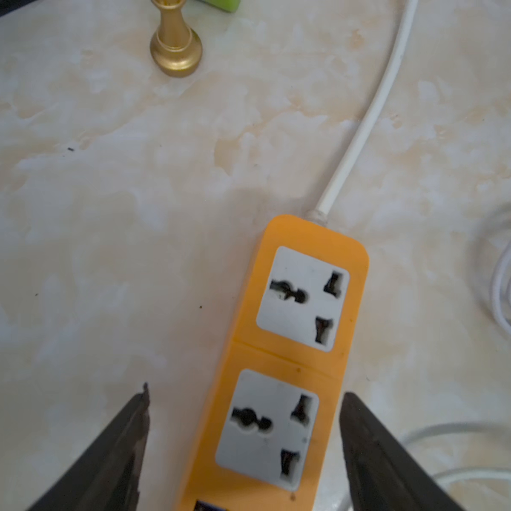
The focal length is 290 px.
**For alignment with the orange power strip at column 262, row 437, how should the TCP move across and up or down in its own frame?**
right 6 mm and down 22 mm

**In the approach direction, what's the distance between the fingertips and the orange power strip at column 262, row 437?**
around 6 mm

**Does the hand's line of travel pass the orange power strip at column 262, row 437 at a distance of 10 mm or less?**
no

